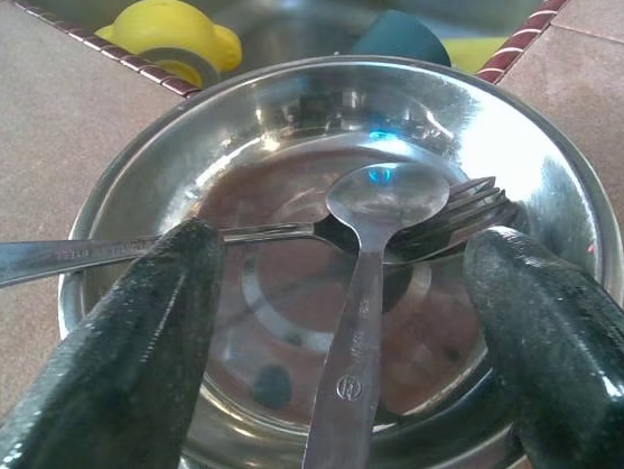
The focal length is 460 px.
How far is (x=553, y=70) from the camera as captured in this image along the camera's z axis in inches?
7.70

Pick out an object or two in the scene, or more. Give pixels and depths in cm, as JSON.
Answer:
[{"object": "spoon", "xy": [366, 248], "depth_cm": 13.5}, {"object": "fork", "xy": [457, 210], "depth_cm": 14.3}]

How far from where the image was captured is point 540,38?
0.691ft

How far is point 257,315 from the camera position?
0.148 m

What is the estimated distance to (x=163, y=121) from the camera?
0.509ft

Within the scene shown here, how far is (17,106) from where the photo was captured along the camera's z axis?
0.755ft

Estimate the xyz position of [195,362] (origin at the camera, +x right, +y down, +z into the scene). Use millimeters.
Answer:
(-20, 22, 77)

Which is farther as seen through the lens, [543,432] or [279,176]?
[279,176]

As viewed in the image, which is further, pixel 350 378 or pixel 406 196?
pixel 406 196

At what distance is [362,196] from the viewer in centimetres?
15.0

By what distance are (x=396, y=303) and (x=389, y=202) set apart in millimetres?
33

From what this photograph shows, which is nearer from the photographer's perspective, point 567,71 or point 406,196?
point 406,196

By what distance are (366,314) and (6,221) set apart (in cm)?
15.6

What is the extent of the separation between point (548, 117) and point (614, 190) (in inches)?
1.66

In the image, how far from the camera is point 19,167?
0.201 metres

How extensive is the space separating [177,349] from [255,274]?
3.38 inches

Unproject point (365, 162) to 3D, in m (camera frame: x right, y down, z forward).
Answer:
(0.020, -0.027, 0.166)

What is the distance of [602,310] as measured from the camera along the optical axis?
0.211 ft
